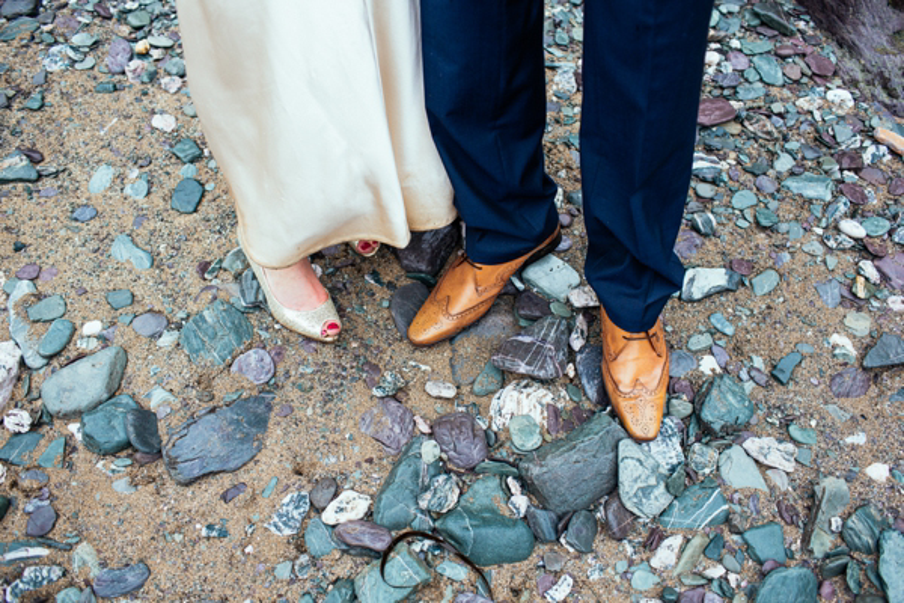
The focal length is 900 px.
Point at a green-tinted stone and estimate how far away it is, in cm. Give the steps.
Pixel: (485, 526)
Opposite edges: (458, 502), (523, 560)
Span in the image = sqrt((523 - 458)^2 + (560 - 502)^2) = 87 px
Real span ≈ 11.7 cm
Depth = focal length * real span / span in the image = 900 * 11.7 / 87 = 121.0 cm
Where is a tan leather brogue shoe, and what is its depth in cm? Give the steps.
Pixel: (467, 294)
Opposite edges: (409, 336), (559, 229)
Span in the image = sqrt((559 - 409)^2 + (336 - 229)^2) = 184 px
Real span ≈ 28.1 cm
Depth = focal length * real span / span in the image = 900 * 28.1 / 184 = 137.4 cm
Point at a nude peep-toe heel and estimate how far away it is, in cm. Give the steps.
Pixel: (300, 317)
Opposite edges: (249, 263), (336, 336)
Span in the image = sqrt((336 - 249)^2 + (336 - 263)^2) = 114 px
Real span ≈ 17.3 cm
Depth = focal length * real span / span in the image = 900 * 17.3 / 114 = 136.6 cm
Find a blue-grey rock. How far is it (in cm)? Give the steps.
Pixel: (219, 439)
Opposite edges: (167, 469), (271, 409)
Span in the image = sqrt((271 - 167)^2 + (469 - 409)^2) = 120 px
Real span ≈ 17.1 cm
Depth = focal length * real span / span in the image = 900 * 17.1 / 120 = 128.3 cm
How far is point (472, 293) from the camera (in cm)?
136.4
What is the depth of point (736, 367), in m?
1.36
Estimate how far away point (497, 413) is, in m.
1.32
